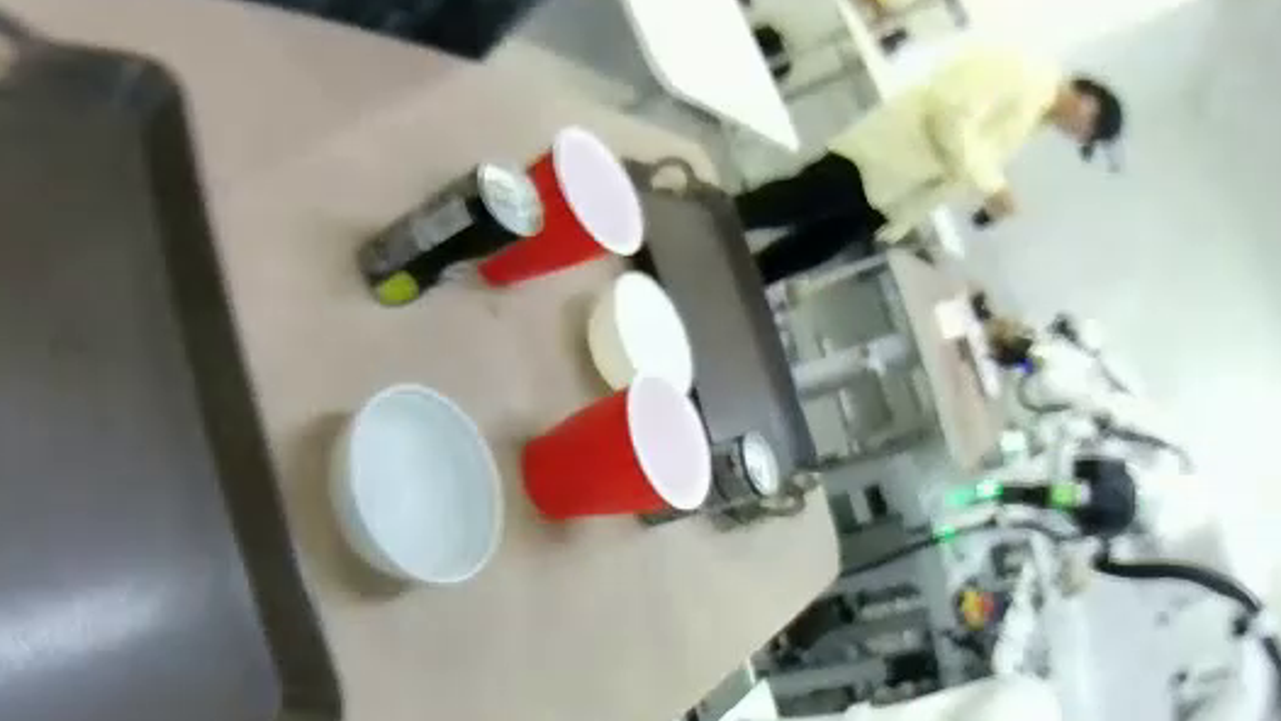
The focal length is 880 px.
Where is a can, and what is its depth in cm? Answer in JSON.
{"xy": [488, 208], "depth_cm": 51.0}
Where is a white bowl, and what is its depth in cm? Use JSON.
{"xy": [417, 481], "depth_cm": 55.2}
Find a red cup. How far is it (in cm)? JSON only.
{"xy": [629, 456], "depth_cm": 58.7}
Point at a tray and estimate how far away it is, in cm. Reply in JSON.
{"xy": [49, 622], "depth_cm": 35.2}
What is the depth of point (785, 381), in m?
1.085
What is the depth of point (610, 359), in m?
0.767
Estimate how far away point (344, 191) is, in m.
0.592
